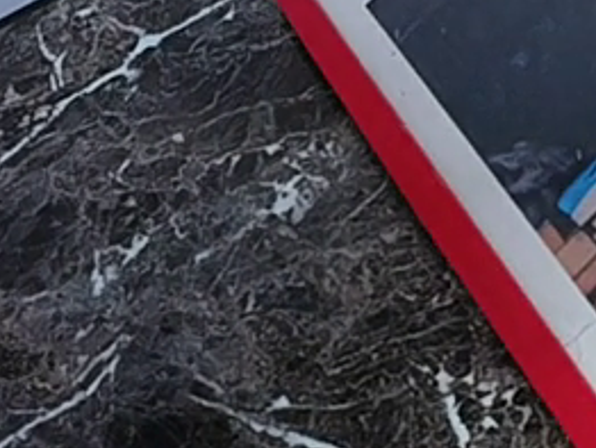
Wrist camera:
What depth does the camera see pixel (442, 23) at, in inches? 15.8 inches
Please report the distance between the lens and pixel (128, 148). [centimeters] 46.8 centimeters
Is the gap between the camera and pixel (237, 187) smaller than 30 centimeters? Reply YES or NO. NO
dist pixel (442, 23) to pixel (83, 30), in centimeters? 26.3 centimeters
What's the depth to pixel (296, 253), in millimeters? 409 millimeters
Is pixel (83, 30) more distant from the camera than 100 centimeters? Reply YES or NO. NO
